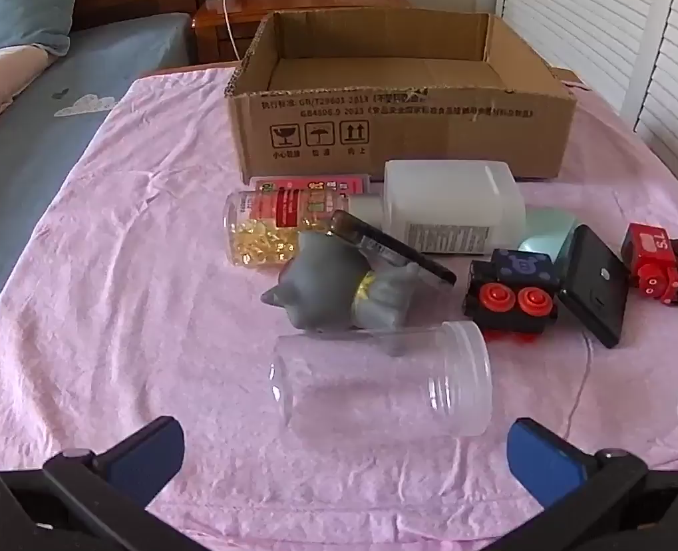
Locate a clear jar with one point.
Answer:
(386, 383)

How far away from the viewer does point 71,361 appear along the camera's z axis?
0.26 meters

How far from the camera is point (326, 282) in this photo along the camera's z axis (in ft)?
0.80

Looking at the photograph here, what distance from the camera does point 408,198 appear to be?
28.8 centimetres

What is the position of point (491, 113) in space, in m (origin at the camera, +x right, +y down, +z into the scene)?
(0.105, -0.114, 0.322)

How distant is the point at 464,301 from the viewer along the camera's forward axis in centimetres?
26.0

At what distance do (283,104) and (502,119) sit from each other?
0.496 feet

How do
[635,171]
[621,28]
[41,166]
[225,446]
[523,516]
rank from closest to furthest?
[523,516] < [225,446] < [635,171] < [41,166] < [621,28]

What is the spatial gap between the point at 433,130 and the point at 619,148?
21.8 centimetres

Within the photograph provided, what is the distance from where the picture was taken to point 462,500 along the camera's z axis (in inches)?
7.81

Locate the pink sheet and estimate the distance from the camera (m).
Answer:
(100, 270), 0.310 m

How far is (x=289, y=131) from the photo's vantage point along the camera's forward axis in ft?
1.09

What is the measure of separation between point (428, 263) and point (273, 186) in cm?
14.5

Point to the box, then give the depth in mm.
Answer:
[399, 124], 330 mm

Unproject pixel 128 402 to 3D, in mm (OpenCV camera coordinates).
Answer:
(-111, 66, 238)

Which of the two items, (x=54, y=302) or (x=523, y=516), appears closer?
(x=523, y=516)

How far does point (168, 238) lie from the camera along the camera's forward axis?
0.33 m

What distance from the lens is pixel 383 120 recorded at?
1.075 feet

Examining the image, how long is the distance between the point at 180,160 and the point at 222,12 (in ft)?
2.38

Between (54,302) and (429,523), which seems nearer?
(429,523)
